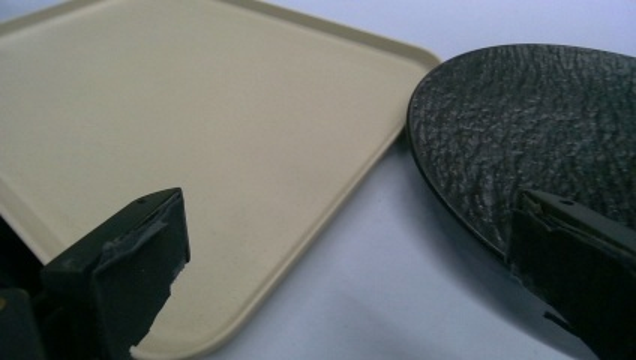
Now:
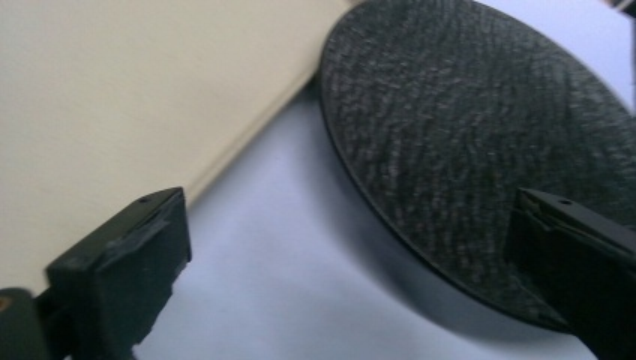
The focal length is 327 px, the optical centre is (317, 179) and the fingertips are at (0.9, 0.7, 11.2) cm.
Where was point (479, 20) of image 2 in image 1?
[559, 59]
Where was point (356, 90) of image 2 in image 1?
[442, 137]
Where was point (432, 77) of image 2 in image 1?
[517, 117]
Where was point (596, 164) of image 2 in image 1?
out of view
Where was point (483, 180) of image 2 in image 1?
[593, 206]
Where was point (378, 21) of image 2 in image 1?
[455, 79]
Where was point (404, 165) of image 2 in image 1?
[498, 196]
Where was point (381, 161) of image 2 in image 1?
[474, 193]
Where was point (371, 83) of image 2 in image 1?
[455, 129]
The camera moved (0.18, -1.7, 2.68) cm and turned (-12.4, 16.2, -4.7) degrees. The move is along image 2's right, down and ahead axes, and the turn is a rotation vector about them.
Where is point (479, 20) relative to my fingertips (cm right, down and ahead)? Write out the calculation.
In image 1: (559, 59)
Lens distortion: small, but the parallax is too slight for a reliable depth
Depth by eye: about 22.6 cm
Right of the camera: about 11.3 cm
Down from the camera: about -11.1 cm
Offset = (right, down, depth) - fingertips = (11.3, -11.1, 22.6) - (0.9, 0.7, 11.2) = (10.4, -11.8, 11.4) cm
If I closed now, would that point be between the fingertips? no
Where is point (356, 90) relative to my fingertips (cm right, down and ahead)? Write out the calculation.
In image 1: (442, 137)
Lens distortion: small
With the camera's turn undone = (442, 137) rotated by (12.4, -16.2, 4.7) degrees = (353, 74)
Parallax in y = 74 - 90 = -16 px
Pixels from centre = 74 - 179 = -105 px
Depth = (focal length * move down - pixels from centre * move ahead) / parallax = (327 * (-1.7) - (-105) * 2.68) / (-16) = (-555.9 - (-281.4)) / (-16) = -274.5 / (-16) = 17.2 cm
Right of the camera = (x - centre x) * depth / focal length = (356 - 317) * 17.2 / 327 = 2.1 cm
Down from the camera = (y - centre y) * depth / focal length = (90 - 179) * 17.2 / 327 = -4.7 cm
Offset = (right, down, depth) - fingertips = (2.1, -4.7, 17.2) - (0.9, 0.7, 11.2) = (1.2, -5.4, 6.0) cm
If I closed now, would that point be between the fingertips? no
